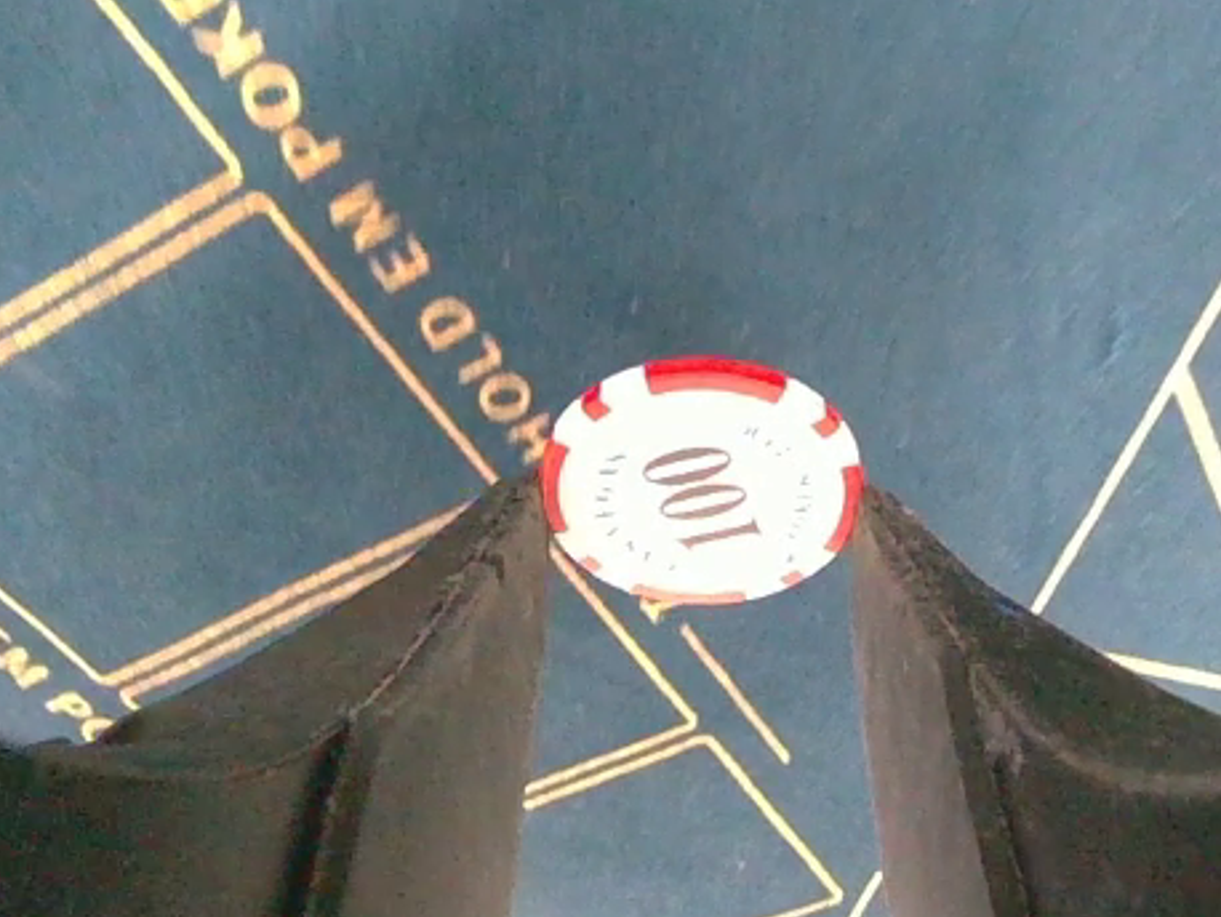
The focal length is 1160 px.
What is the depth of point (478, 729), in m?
0.105
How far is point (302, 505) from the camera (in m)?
0.187
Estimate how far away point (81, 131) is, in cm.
15.3
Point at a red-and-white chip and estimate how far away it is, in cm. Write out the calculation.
Pixel: (699, 467)
Opposite edges: (542, 481), (862, 481)
Size in the image = 862 - 542 = 320 px
Real size ~ 3.8 cm
Depth = focal length * real size / size in the image = 1160 * 3.8 / 320 = 13.8 cm
